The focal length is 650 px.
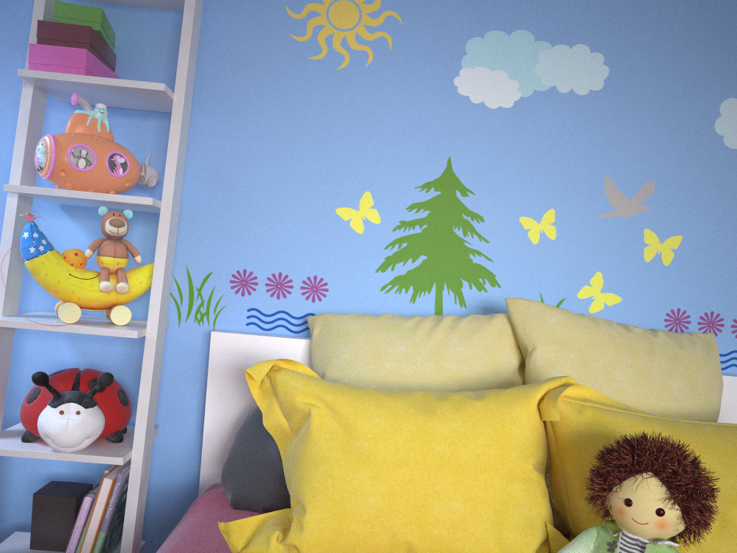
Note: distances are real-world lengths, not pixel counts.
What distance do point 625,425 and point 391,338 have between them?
555 mm

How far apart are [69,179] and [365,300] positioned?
0.79 metres

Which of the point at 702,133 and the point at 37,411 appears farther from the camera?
the point at 702,133

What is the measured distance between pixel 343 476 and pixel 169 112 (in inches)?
44.7

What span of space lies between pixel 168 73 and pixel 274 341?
0.77 meters

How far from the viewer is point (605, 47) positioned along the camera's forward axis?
5.96ft

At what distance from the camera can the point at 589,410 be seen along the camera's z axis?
48.6 inches

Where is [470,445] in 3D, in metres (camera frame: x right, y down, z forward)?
(0.18, 0.30, 1.14)

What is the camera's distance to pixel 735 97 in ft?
6.00

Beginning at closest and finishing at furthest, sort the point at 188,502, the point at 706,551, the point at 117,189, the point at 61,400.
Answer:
the point at 706,551 → the point at 61,400 → the point at 117,189 → the point at 188,502

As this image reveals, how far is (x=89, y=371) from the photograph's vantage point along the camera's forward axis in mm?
1570

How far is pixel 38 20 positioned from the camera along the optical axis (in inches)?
61.1

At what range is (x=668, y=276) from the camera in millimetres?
1826

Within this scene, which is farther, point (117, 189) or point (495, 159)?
point (495, 159)

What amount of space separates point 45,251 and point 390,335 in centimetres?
81

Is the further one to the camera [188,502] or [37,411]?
[188,502]

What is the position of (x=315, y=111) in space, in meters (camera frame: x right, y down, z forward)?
(-0.14, -0.45, 1.79)

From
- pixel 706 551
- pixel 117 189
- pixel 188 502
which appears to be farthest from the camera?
pixel 188 502

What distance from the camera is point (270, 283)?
1.79m

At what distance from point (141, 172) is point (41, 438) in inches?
27.3

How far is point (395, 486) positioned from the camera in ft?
3.63

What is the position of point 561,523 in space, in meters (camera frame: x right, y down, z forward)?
(0.41, 0.52, 1.34)

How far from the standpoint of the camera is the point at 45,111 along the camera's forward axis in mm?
1674
